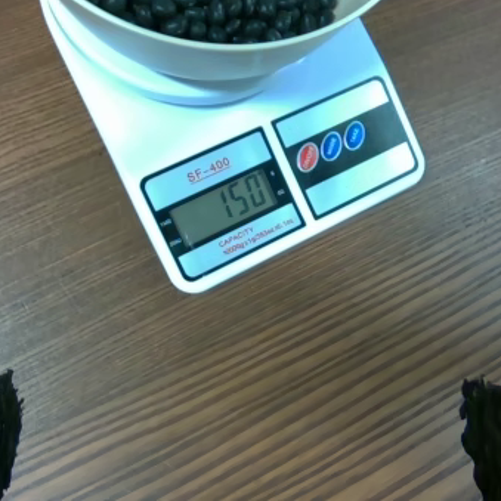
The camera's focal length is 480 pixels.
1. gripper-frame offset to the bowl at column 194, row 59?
2.0 cm to the left, then 5.4 cm up, then 10.9 cm forward
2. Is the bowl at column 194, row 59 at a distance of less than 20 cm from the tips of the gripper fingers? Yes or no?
yes
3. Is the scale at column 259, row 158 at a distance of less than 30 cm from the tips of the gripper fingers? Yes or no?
yes
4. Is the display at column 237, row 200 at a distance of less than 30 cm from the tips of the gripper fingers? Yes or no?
yes
